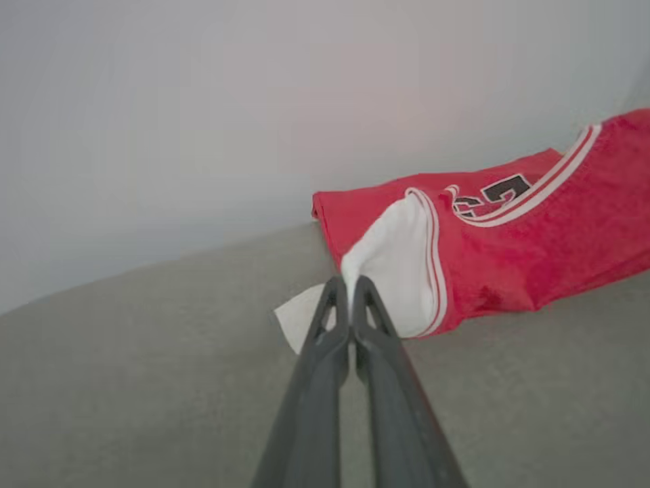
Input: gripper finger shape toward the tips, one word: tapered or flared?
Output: Tapered
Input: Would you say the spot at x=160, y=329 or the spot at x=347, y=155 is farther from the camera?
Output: The spot at x=347, y=155
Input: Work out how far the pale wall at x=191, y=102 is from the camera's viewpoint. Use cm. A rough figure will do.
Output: 36 centimeters
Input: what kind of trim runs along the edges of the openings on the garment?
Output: The openings are edged with white bands that have a thin red stripe.
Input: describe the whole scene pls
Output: A crumpled red garment with white trim and a white section lies on a plain grey surface, running off the right side of the view. A pale, blank background rises behind it. Two dark gripper fingers reach in from the bottom, with their tips over the white fabric.
